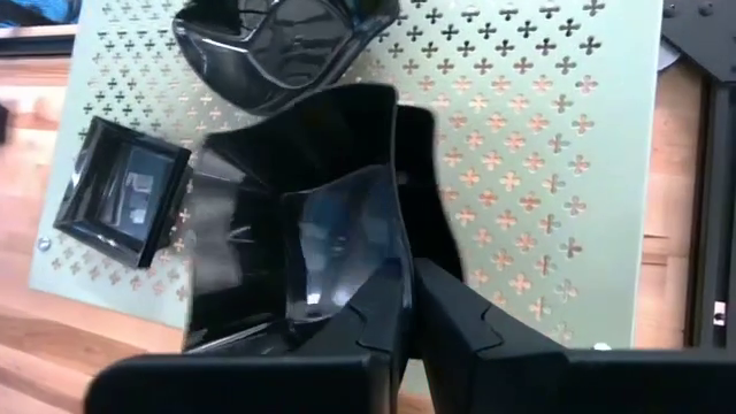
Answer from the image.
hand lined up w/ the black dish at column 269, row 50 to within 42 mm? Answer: No
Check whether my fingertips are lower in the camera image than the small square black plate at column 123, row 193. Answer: Yes
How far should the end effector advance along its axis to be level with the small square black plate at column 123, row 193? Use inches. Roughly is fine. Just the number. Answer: 3
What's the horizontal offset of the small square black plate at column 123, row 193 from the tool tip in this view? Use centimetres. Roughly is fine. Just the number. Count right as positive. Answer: -14
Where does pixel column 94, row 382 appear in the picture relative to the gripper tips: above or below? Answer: Below
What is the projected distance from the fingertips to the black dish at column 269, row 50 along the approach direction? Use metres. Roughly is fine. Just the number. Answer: 0.10
